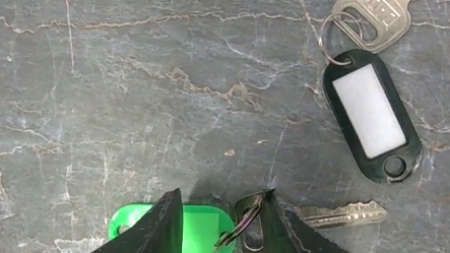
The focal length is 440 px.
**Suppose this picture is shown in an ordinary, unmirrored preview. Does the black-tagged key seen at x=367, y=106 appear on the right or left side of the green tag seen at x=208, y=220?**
right

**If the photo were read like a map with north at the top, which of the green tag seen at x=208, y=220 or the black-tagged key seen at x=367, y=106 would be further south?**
the green tag

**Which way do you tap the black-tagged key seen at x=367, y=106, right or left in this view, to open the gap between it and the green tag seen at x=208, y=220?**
right

